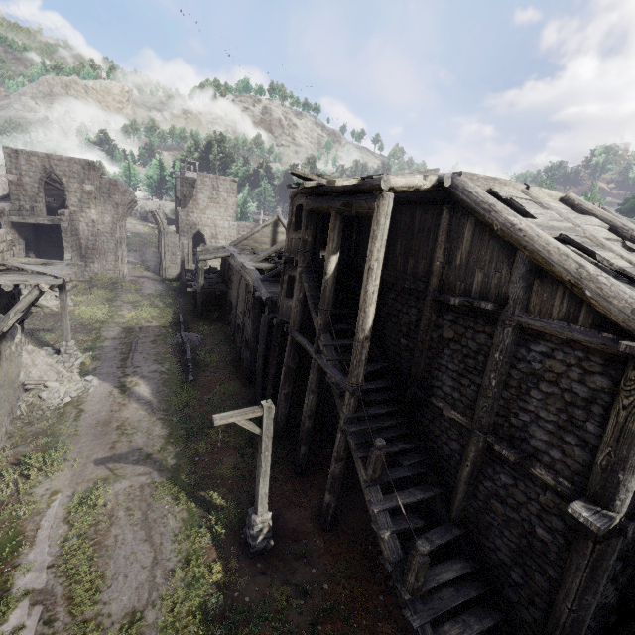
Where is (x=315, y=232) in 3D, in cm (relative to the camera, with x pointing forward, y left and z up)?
(1198, 9, 320)

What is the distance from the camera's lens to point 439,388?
8.92 m

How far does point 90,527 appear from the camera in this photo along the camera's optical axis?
941cm

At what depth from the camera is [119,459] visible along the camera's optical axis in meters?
11.9

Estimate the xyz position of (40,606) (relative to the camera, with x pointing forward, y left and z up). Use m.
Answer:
(7.49, 6.54, -6.82)

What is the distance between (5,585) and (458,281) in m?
13.7

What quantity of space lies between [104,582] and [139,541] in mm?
1142

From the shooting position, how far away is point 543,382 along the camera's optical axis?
6.49 meters

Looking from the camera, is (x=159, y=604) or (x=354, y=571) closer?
(x=159, y=604)

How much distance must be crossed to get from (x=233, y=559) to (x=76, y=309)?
71.8ft

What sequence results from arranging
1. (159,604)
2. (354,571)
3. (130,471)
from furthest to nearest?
(130,471) → (354,571) → (159,604)

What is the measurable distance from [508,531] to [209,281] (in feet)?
86.0

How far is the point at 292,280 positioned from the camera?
13.9m

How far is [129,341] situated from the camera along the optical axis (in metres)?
20.5

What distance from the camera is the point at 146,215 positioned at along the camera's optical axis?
70.8 metres

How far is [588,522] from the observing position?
5207mm

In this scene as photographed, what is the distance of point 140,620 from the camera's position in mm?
7477

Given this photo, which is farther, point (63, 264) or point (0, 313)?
point (63, 264)

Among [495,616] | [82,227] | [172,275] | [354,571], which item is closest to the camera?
[495,616]

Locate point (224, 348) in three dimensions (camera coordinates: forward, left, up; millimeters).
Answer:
(21672, 6332, -2133)

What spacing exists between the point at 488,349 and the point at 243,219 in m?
54.6

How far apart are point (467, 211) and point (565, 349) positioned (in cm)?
396

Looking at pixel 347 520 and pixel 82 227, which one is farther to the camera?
pixel 82 227
